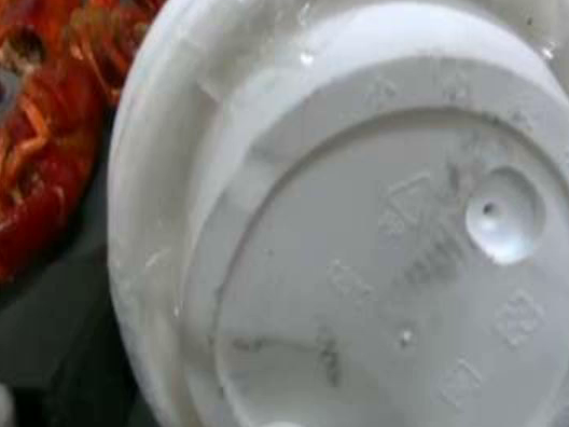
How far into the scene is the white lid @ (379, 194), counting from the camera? 7.2 centimetres.
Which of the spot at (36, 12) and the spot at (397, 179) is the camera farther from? The spot at (36, 12).
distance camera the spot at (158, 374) 9.1 centimetres.
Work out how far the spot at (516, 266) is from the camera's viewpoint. 7.6 centimetres.
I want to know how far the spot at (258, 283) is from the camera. 7.8 centimetres.
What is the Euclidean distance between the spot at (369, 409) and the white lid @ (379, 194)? 2.9 centimetres.
